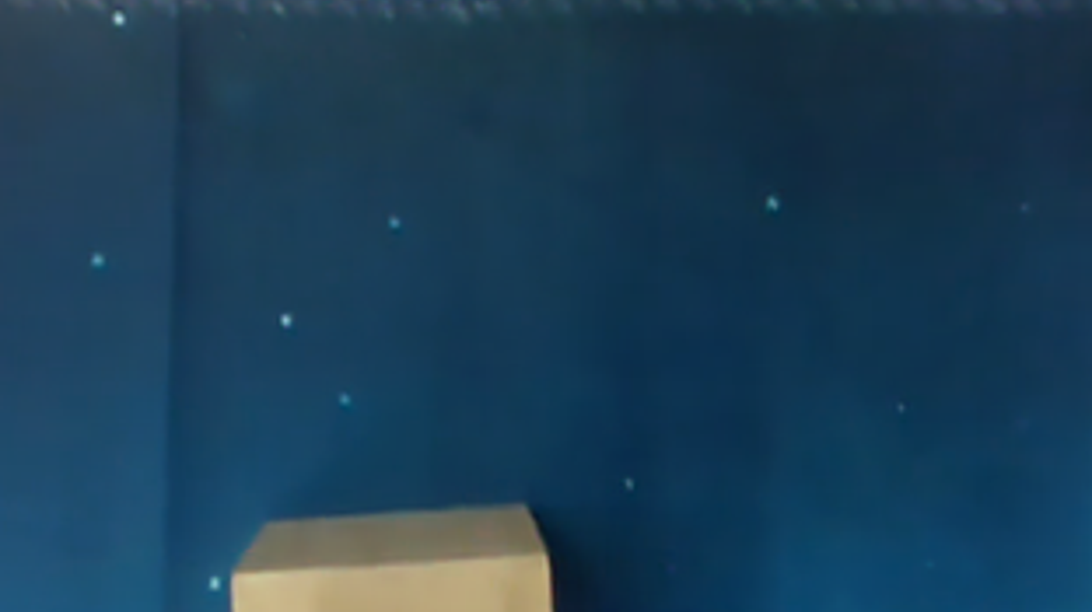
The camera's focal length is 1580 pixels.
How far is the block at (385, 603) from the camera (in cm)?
28.7
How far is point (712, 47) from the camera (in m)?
0.354
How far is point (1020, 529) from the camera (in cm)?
34.9
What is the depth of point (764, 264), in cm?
35.2
